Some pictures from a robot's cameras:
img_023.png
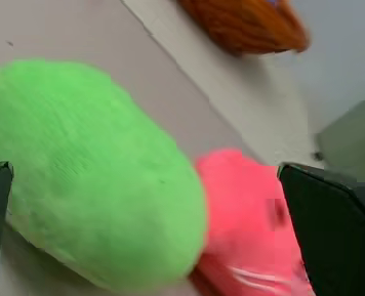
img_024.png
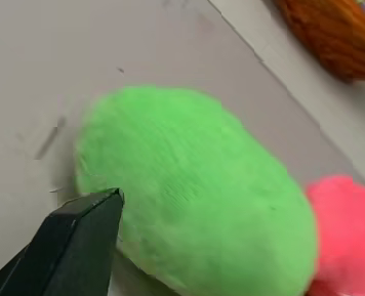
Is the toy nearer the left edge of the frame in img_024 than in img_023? no
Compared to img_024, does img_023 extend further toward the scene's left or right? right
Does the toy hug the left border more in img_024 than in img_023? no
